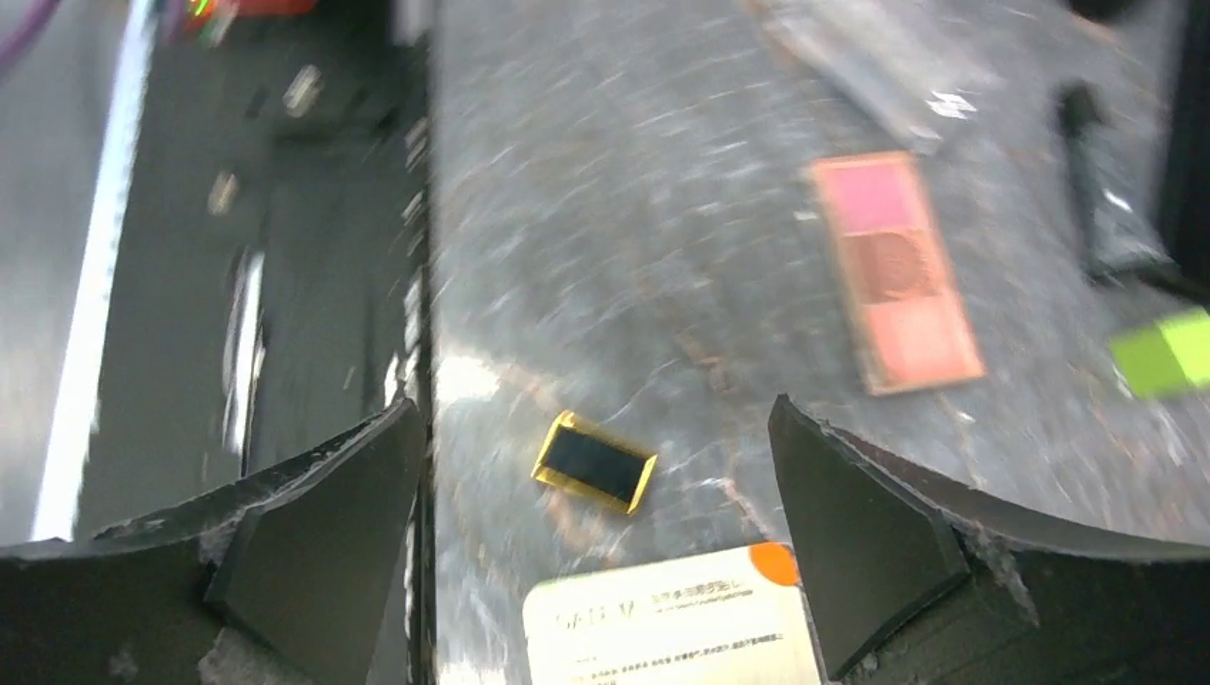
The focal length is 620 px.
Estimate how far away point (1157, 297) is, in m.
0.27
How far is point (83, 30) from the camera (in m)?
0.27
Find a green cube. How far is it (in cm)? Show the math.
Position in the image: (1162, 353)
Endpoints: (1157, 322), (1173, 393)
Size in pixels = √((1173 − 1157)² + (393 − 322)²) = 73 px
Real size ≈ 2.9 cm
Distance = focal length × real size / size in pixels = 620 × 2.9 / 73 = 24.6 cm
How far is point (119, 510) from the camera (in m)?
0.21
